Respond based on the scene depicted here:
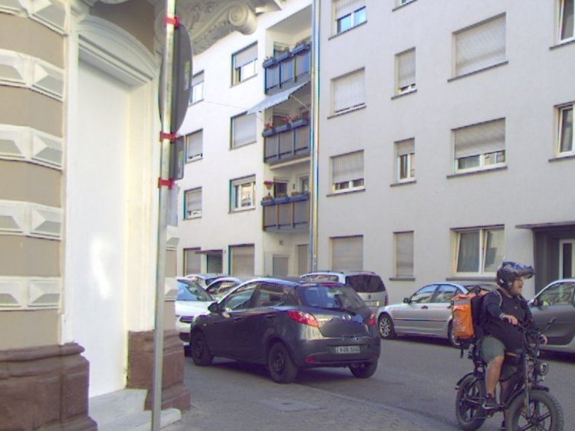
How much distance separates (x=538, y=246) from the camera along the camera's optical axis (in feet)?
62.0

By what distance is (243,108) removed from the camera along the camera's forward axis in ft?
103

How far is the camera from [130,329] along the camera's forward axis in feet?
25.6

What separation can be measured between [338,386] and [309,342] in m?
0.72

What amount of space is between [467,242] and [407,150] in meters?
5.01

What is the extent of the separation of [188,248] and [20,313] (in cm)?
3284

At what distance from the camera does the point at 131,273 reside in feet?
25.8

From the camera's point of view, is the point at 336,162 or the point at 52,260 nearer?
the point at 52,260

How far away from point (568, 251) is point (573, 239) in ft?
1.06

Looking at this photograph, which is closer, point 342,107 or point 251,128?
point 342,107

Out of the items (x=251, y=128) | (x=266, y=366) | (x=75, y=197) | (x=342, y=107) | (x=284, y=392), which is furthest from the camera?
(x=251, y=128)

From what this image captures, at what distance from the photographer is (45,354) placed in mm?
6061

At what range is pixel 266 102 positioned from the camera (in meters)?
32.3

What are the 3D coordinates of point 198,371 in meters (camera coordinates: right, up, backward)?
(-1.29, -2.19, -11.10)

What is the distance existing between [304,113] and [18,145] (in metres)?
23.2

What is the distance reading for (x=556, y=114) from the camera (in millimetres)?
19031

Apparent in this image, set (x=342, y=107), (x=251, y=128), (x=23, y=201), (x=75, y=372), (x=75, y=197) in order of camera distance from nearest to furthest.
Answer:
(x=23, y=201) < (x=75, y=372) < (x=75, y=197) < (x=342, y=107) < (x=251, y=128)

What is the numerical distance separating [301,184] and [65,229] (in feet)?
85.4

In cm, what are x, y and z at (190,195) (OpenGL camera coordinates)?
(-478, 96, -3864)

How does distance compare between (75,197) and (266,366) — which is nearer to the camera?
(75,197)

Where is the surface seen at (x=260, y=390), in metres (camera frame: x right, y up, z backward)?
(-0.34, -2.11, -9.46)

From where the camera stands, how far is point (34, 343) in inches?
238

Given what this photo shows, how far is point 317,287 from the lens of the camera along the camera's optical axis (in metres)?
12.2
